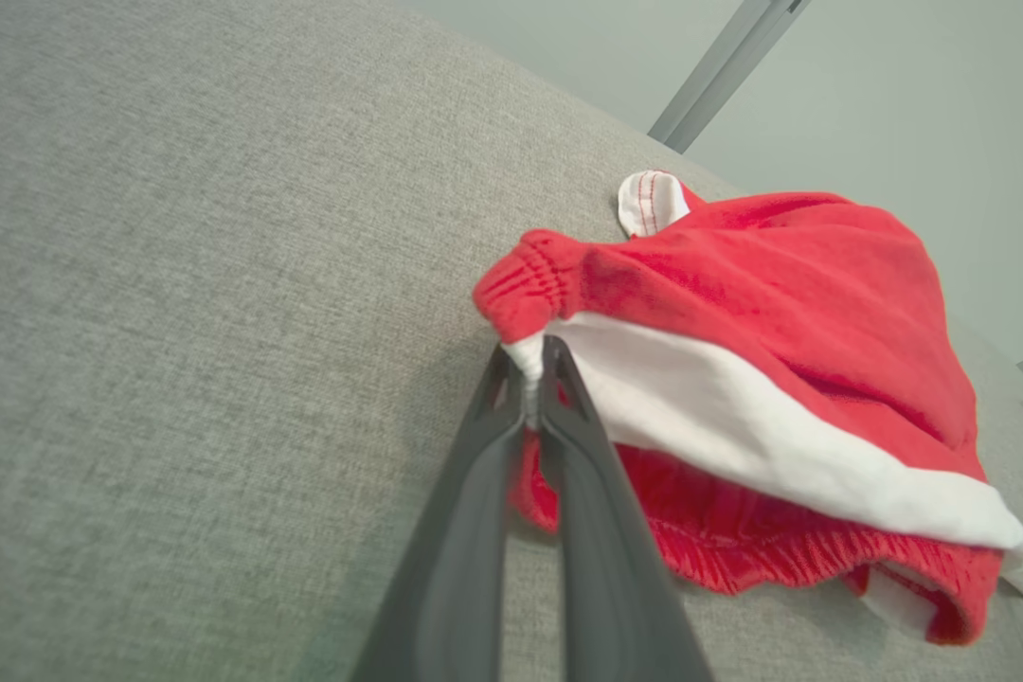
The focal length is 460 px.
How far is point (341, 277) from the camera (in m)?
0.129
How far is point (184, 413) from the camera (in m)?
0.095
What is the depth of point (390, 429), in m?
0.112
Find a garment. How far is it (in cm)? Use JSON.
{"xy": [776, 276], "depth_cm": 14.0}
